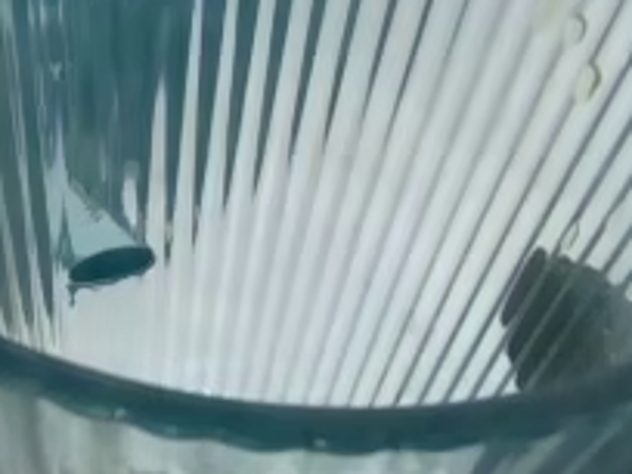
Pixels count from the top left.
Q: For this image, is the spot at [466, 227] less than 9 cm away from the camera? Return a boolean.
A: false
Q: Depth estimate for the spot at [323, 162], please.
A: approx. 14.2 cm
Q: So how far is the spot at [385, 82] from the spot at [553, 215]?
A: approx. 2.7 cm
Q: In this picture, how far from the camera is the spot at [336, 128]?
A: approx. 13.9 cm
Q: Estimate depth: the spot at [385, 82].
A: approx. 13.5 cm
